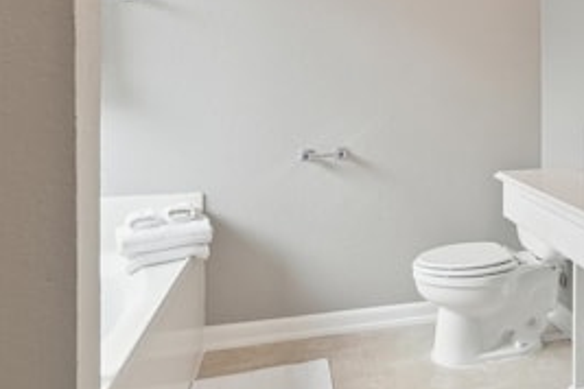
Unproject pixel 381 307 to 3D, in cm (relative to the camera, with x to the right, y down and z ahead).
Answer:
(45, 52, 265)

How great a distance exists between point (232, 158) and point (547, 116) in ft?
4.95

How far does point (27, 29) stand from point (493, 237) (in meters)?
2.28

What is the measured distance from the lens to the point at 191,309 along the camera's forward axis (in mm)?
2348

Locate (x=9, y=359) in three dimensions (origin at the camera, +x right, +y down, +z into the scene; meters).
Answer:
(-0.33, 0.19, 0.86)

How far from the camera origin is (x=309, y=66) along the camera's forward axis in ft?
8.06

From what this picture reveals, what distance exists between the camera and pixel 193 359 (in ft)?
8.02

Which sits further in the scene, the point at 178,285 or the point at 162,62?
the point at 162,62

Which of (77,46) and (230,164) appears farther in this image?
(230,164)

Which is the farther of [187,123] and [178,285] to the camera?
[187,123]

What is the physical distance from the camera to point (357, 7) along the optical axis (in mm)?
2385

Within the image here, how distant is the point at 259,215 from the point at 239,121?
434 millimetres

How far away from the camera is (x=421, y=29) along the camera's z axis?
2.40 metres

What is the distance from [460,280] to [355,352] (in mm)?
657

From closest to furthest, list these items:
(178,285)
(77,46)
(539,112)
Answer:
(77,46), (178,285), (539,112)

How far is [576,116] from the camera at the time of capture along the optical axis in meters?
2.10

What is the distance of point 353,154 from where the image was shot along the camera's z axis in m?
2.53

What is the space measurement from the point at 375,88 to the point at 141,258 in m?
1.16

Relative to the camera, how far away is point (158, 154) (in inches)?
100

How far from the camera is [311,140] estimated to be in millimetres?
2526

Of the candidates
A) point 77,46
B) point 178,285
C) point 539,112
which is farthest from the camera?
point 539,112

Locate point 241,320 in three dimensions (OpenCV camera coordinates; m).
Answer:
(-0.17, 0.53, 2.68)

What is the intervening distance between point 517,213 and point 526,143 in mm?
824
